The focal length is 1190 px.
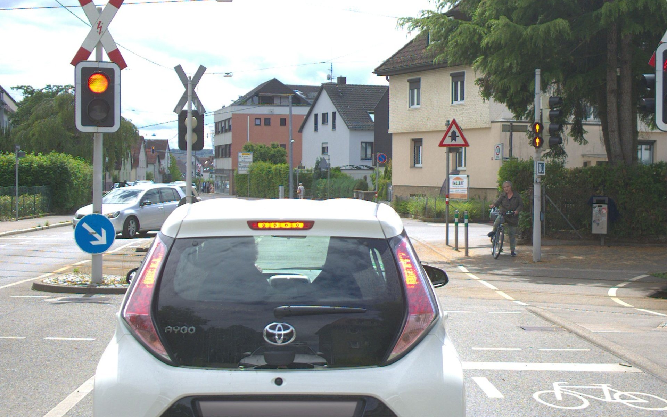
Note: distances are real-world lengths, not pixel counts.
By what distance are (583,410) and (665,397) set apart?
1016mm

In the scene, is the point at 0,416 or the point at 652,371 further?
the point at 652,371

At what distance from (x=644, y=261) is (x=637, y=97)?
4.83 m

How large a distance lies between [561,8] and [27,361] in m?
18.0

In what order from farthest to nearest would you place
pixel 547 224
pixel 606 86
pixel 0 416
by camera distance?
pixel 606 86, pixel 547 224, pixel 0 416

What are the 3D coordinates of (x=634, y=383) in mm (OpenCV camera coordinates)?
(2501, 1467, 9803)

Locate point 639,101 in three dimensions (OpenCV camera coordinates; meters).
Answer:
(7.27, -2.42, 28.12)

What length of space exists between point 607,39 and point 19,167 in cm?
3314

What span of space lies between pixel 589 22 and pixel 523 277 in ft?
22.0

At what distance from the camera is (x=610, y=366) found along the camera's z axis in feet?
35.8

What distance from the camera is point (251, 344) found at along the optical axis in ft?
16.4

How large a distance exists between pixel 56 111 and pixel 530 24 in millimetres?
53354

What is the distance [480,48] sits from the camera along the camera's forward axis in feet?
87.5

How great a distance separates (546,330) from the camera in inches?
545

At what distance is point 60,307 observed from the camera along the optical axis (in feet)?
49.0

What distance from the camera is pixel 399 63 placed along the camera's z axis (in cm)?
5798

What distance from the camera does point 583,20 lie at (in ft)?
91.5

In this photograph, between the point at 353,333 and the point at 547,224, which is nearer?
the point at 353,333

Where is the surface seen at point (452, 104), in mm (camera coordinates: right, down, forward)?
(5466, -4508, 53895)

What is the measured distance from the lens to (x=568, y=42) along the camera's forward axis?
25822 mm

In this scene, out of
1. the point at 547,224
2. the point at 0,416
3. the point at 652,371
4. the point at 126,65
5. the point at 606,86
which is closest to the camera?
the point at 0,416

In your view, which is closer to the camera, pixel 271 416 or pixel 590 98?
pixel 271 416

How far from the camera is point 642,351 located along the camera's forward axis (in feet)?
38.2
